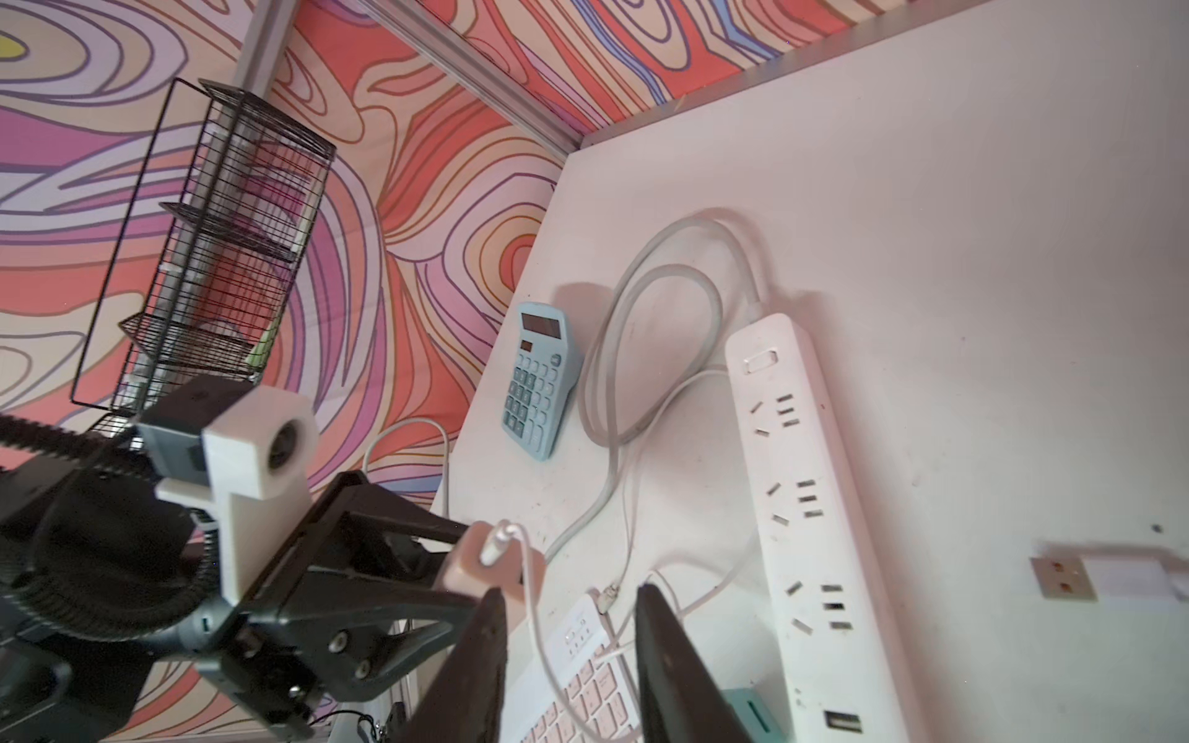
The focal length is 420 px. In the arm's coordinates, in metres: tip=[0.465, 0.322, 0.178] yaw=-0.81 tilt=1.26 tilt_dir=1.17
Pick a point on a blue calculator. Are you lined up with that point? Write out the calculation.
Blue calculator: at (547, 369)
Where the gripper would land if lowered straight down: (841, 641)
Error right in the image ~ -0.215 m
Error up in the image ~ 0.235 m
Image right, in the arm's axes = (cos(yaw), sin(yaw)) = (cos(-0.81), sin(-0.81)) = (0.689, -0.724)
Image up, in the arm's axes = (-sin(yaw), cos(yaw)) = (0.724, 0.689)
Move = error right * image right + error up * image up = -0.215 * (0.689, -0.724) + 0.235 * (0.724, 0.689) = (0.022, 0.318) m
Goal = tip + move = (0.465, 0.322) + (0.022, 0.318) = (0.487, 0.640) m
Length of the move = sqrt(0.022**2 + 0.318**2) = 0.319 m
Lined up (within 0.02 m)? 0.319 >= 0.02, so no
